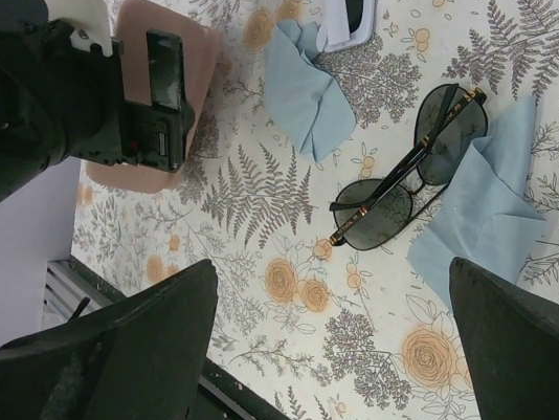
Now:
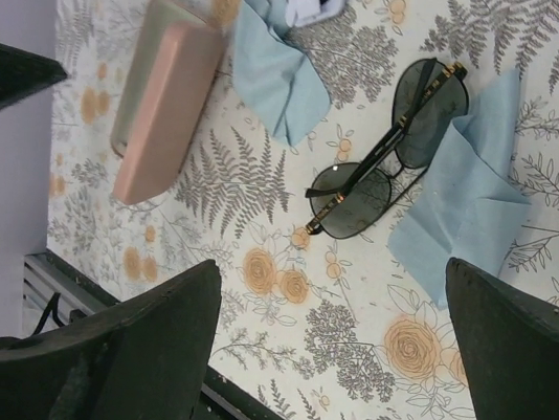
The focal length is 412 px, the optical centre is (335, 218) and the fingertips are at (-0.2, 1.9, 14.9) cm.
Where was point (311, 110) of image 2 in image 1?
[337, 129]
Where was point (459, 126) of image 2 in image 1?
[478, 146]
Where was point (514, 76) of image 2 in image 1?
[531, 102]
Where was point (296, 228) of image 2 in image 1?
[319, 240]
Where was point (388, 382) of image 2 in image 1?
[404, 390]
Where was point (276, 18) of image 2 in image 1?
[307, 43]
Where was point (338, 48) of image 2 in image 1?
[365, 72]
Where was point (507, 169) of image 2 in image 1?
[523, 187]
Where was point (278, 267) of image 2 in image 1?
[300, 277]
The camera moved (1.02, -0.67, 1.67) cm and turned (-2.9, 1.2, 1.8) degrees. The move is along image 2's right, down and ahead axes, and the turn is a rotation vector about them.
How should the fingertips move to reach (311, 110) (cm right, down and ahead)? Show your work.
Same point in image 1: (337, 129)
Lens distortion: small
Corrected for the turn = (337, 129) rotated by (2.9, -1.2, -1.8) degrees = (325, 107)
Parallax in x = 325 − 311 = 14 px
Pixels from centre = 325 − 335 = -10 px
Depth = (focal length × move right − pixels from centre × move ahead) / parallax = (412 × 1.02 − (-10) × 1.67) / 14 = (420.24 − (-16.7)) / 14 = 436.94 / 14 = 31.2 cm
Right of the camera = (x − centre x) × depth / focal length = (311 − 335) × 31.2 / 412 = -1.8 cm
Down from the camera = (y − centre y) × depth / focal length = (110 − 218) × 31.2 / 412 = -8.2 cm
From the fingertips = (right, down, depth) − fingertips = (-1.8, -8.2, 31.2) − (-0.2, 1.9, 14.9) = (-1.6, -10.1, 16.3) cm
Between the fingers? no
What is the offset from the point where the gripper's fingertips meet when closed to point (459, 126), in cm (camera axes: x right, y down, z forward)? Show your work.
Same point in image 1: (478, 146)
Lens distortion: small
Corrected for the turn = (478, 146) rotated by (2.9, -1.2, -1.8) degrees = (467, 121)
Parallax in x = 467 − 459 = 8 px, too small to triangulate
Estimated depth ≈ 22.9 cm
Right of the camera = (x − centre x) × depth / focal length = (459 − 335) × 22.9 / 412 = 6.9 cm
Down from the camera = (y − centre y) × depth / focal length = (126 − 218) × 22.9 / 412 = -5.1 cm
From the fingertips = (right, down, depth) − fingertips = (6.9, -5.1, 22.9) − (-0.2, 1.9, 14.9) = (7.1, -7.0, 8.0) cm
Between the fingers? no
